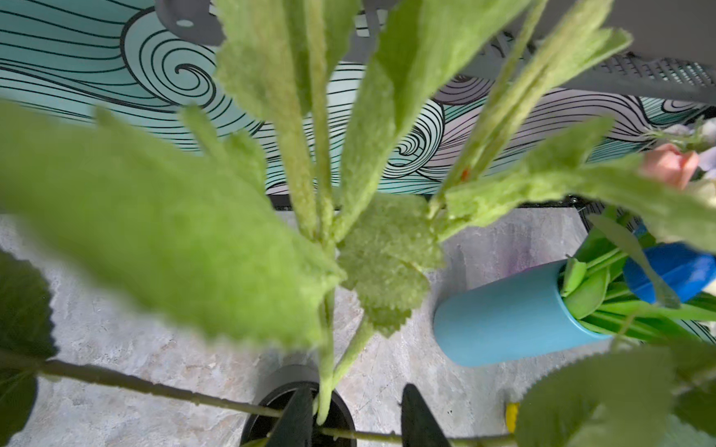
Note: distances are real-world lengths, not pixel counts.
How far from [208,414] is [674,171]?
1.614 ft

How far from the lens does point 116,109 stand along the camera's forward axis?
0.320 meters

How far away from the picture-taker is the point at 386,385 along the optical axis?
0.383 meters

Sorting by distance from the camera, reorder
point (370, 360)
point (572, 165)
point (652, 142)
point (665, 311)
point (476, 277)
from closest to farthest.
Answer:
point (572, 165), point (665, 311), point (370, 360), point (476, 277), point (652, 142)

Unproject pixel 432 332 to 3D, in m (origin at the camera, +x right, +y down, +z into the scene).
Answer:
(0.119, 0.162, 0.432)

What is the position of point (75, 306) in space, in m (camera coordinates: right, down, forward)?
(-0.364, 0.100, 0.350)

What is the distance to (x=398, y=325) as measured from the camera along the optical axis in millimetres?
87

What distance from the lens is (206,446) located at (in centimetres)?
31.5

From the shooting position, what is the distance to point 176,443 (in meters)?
0.310

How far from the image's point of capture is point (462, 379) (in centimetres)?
41.0

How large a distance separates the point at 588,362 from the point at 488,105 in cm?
7.9

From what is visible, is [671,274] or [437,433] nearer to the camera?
[437,433]

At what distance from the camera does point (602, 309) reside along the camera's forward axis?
0.226 m

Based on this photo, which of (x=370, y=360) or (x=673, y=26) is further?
(x=370, y=360)

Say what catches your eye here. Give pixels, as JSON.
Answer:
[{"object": "fuzzy green stem", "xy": [325, 370]}]

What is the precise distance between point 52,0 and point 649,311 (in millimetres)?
522

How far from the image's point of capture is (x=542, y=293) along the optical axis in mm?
258

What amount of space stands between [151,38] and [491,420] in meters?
0.597
